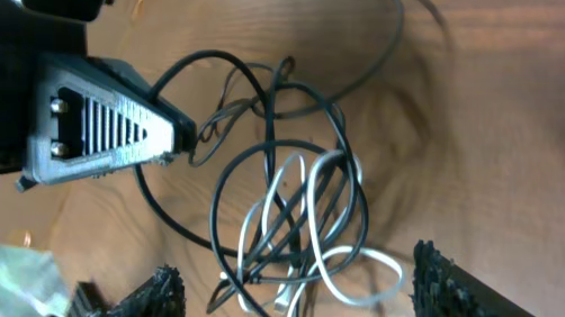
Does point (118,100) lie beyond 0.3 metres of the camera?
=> No.
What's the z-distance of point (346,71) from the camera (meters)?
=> Point (346,71) sits about 0.325 metres away.
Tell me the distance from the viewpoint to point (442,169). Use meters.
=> Somewhere near 0.234 metres.
